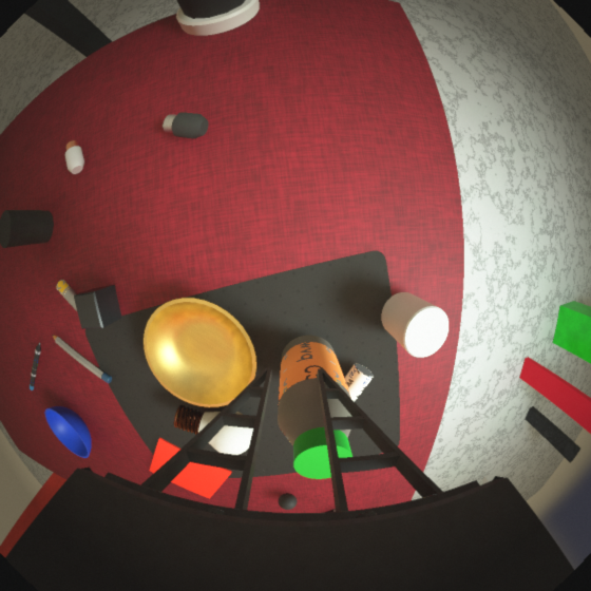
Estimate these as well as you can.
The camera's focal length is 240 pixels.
Seen from the camera, the bulb at (x=224, y=439) lies at a depth of 18.5 centimeters.
The distance between the lens and the bottle at (x=306, y=404) is 12.4 centimeters.
Relative to the bowl at (x=198, y=351), the ball at (x=287, y=501) is further back by 3.9 centimeters.
By my estimate, the plug at (x=186, y=125) is 14.6 centimeters from the camera.
From where the picture was taken, the cylinder at (x=415, y=324) is about 15.8 centimeters away.
The camera sees the spot at (x=303, y=149) at a depth of 17.4 centimeters.
